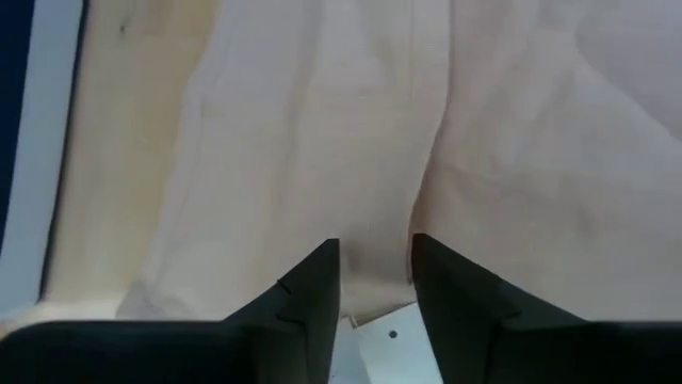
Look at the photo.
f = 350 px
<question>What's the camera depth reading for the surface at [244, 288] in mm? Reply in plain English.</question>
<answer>It's roughly 158 millimetres from the lens.</answer>
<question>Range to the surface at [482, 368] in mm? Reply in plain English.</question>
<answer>It's roughly 64 millimetres from the lens.</answer>
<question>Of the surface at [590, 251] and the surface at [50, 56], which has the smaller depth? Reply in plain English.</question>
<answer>The surface at [590, 251] is nearer the lens.</answer>
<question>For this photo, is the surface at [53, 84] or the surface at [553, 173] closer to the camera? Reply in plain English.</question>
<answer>The surface at [553, 173], it seems.</answer>
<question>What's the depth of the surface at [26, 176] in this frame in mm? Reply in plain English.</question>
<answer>Estimated at 182 millimetres.</answer>
